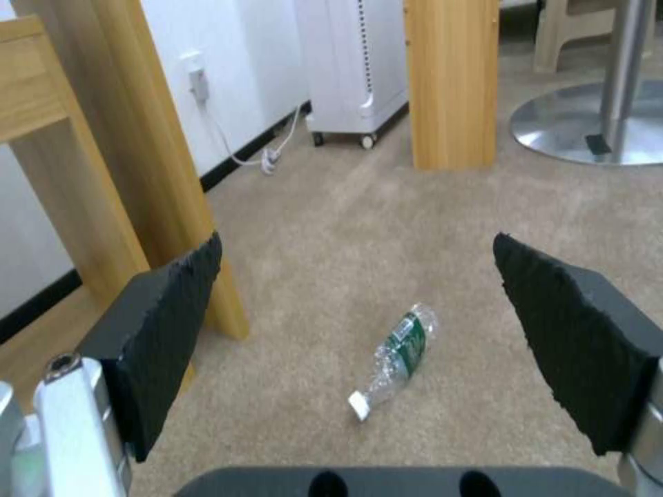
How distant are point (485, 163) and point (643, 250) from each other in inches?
16.55

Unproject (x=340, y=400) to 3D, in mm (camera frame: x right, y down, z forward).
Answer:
(11, 190, 546)

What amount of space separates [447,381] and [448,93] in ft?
2.106

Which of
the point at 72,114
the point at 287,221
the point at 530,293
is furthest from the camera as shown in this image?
the point at 287,221

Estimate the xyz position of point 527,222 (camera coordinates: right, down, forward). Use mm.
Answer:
(440, -40, 750)

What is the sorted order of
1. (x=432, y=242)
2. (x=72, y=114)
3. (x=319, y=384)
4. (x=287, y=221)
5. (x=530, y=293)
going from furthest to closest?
(x=287, y=221), (x=432, y=242), (x=319, y=384), (x=72, y=114), (x=530, y=293)

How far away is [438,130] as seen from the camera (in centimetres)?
97.7

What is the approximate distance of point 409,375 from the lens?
1.745 ft

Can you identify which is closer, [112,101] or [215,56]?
[112,101]

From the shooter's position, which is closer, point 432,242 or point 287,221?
point 432,242

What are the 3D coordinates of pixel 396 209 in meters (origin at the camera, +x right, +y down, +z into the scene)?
(0.175, -0.077, 0.921)

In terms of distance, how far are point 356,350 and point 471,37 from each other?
67.2 centimetres

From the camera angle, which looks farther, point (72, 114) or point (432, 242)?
point (432, 242)

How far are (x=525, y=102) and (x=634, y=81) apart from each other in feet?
1.145

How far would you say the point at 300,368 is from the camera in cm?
61.3

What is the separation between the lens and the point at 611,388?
7.6cm

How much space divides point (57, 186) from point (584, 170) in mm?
1164

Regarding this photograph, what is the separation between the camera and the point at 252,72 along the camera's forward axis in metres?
1.494

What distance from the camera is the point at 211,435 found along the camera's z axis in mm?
556

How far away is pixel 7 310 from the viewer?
2.979 feet

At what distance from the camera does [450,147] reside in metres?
0.984

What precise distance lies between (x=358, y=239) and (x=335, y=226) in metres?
0.096

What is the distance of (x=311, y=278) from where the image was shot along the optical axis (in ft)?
2.596
